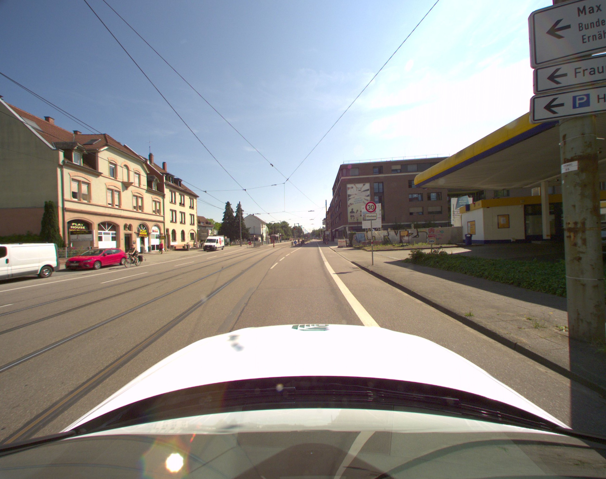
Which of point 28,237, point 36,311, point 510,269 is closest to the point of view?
point 36,311

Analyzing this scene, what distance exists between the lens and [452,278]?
743 centimetres

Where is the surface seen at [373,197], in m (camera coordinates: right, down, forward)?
(14.44, -8.63, 49.35)

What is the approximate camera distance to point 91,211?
79.1 feet

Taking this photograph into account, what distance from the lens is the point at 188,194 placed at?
45.4 metres

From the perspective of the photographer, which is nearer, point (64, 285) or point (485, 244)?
point (64, 285)

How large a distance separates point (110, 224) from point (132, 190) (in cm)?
578

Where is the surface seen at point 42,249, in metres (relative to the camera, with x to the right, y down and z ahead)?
(-14.78, 0.63, 12.67)

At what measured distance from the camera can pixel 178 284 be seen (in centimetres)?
834

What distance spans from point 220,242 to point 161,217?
10.2m

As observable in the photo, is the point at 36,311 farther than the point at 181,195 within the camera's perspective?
No

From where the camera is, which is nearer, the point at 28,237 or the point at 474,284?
the point at 474,284

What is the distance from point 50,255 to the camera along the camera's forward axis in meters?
13.0

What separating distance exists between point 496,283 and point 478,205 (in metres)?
15.6

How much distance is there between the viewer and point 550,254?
1159cm

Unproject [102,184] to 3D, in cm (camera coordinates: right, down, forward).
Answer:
(-2319, -596, 2565)

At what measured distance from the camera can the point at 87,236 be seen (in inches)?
841

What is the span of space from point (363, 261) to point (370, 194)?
38598 mm

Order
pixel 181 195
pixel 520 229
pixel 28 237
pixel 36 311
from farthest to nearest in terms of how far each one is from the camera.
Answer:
pixel 181 195, pixel 28 237, pixel 520 229, pixel 36 311

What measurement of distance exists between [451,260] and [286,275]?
697 centimetres

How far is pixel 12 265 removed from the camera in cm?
1125

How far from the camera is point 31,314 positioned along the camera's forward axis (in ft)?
17.2

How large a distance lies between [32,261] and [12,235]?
1512cm
